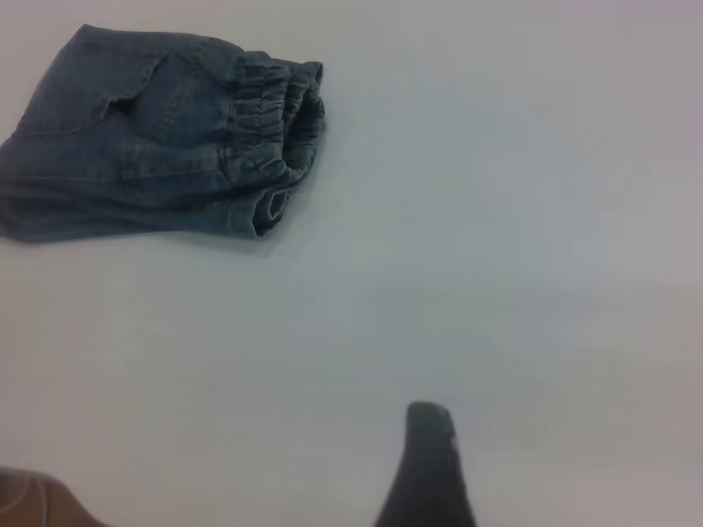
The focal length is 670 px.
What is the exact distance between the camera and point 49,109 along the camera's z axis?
56.7cm

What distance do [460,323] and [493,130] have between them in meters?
0.181

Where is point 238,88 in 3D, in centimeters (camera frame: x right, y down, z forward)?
(-8.5, -14.4, 53.5)

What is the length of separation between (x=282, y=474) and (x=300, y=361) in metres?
0.075

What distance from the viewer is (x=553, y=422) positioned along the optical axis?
1.352ft

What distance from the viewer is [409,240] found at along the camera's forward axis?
0.496 m

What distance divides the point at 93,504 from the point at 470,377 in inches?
9.67

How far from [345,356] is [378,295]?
5.2 cm

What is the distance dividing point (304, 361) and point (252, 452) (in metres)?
0.068

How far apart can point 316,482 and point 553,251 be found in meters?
0.229

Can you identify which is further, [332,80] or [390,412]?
[332,80]

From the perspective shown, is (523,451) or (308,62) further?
(308,62)

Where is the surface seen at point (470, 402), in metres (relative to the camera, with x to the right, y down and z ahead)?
(0.079, 0.084, 0.423)

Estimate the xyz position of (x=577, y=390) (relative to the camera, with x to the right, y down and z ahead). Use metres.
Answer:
(0.145, 0.076, 0.421)

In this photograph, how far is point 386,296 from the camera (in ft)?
1.544

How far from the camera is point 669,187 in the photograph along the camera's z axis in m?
0.498

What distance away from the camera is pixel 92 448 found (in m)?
0.430

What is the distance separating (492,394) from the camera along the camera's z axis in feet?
1.393

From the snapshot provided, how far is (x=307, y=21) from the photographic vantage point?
0.643 m

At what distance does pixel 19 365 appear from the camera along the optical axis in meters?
0.470
